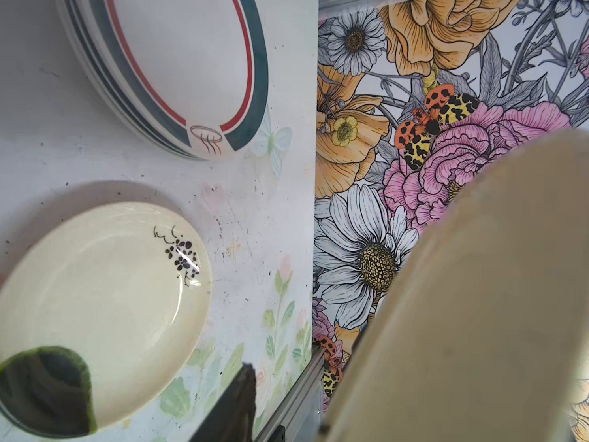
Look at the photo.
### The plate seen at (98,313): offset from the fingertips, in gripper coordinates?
You'd move 15.7 centimetres left, 4.9 centimetres down and 8.6 centimetres forward.

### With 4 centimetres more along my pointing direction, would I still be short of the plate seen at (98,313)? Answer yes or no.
yes

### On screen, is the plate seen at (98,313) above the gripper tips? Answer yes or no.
Yes.

